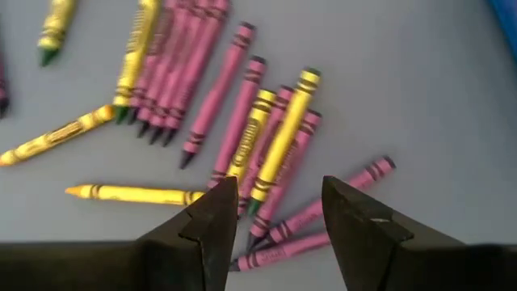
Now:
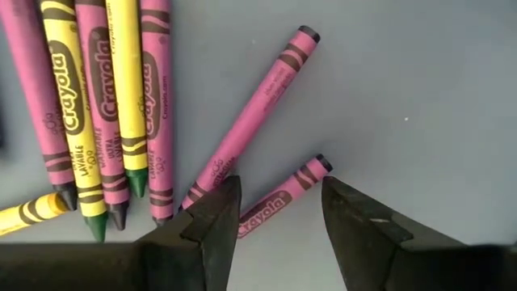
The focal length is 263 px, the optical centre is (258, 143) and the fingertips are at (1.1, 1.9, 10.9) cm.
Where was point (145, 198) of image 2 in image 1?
[249, 218]
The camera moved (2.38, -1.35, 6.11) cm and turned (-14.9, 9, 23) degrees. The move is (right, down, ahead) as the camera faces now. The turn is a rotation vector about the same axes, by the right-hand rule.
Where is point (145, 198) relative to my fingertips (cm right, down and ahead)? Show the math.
Match in image 1: (249, 218)
Lens distortion: small
With the camera's turn undone = (249, 218) rotated by (14.9, -9, -23) degrees = (225, 155)
Shift in x = 225 - 145 = 80 px
Pixels from centre = 225 - 258 = -33 px
Depth = (focal length * move right - pixels from centre * move ahead) / shift = (263 * 2.38 - (-33) * 6.11) / 80 = (625.94 - (-201.63)) / 80 = 827.57 / 80 = 10.3 cm
Right of the camera = (x - centre x) * depth / focal length = (145 - 258) * 10.3 / 263 = -4.4 cm
Down from the camera = (y - centre y) * depth / focal length = (198 - 143) * 10.3 / 263 = 2.2 cm
Offset = (right, down, depth) - fingertips = (-4.4, 2.2, 10.3) - (1.1, 1.9, 10.9) = (-5.5, 0.3, -0.6) cm
Is that point where the fingertips would close? no
